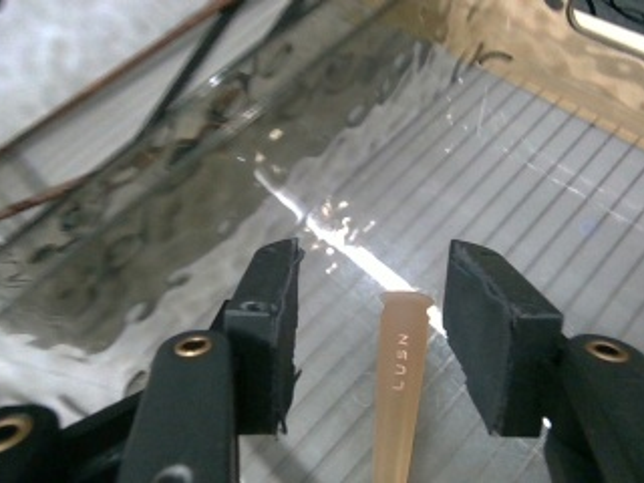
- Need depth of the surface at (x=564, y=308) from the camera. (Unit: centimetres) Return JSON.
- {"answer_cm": 16.9}
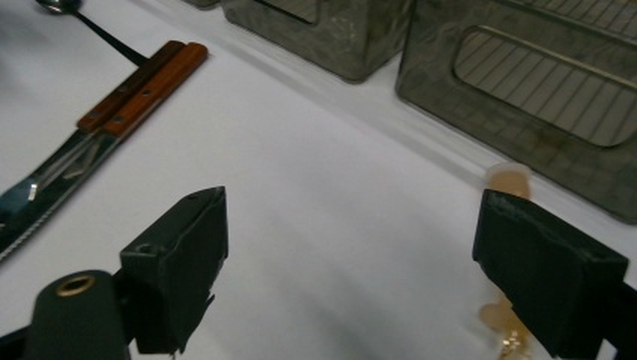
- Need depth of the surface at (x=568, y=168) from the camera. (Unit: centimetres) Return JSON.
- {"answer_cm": 16.1}
